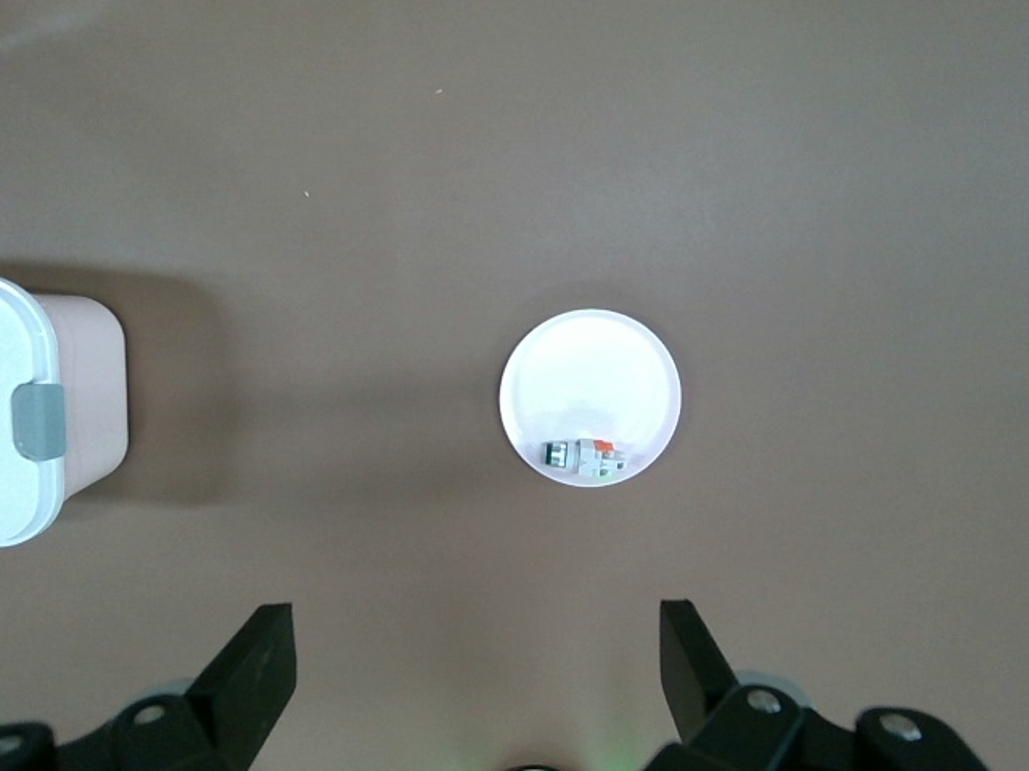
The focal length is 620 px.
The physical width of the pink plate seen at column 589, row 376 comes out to 19 cm.
